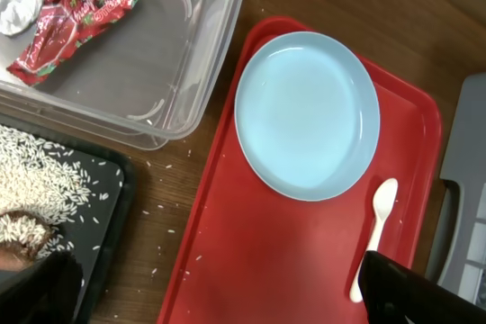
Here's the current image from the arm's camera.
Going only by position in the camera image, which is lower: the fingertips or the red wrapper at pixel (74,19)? the fingertips
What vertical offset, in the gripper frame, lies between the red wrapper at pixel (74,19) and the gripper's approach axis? 2.9 in up
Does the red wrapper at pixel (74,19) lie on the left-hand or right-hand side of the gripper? left
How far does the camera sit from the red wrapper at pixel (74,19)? 9.8 in
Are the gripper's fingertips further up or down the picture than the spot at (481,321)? up
